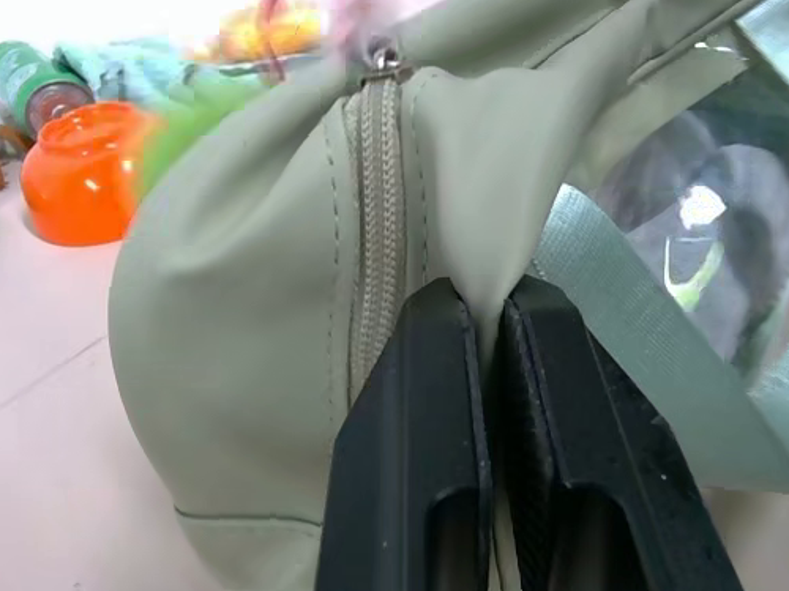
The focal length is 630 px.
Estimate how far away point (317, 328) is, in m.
0.11
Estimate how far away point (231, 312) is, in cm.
10.8
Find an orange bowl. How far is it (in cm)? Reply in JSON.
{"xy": [79, 166], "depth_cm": 35.9}
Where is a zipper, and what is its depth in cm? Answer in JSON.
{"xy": [370, 112], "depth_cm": 10.2}
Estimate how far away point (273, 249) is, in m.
0.10
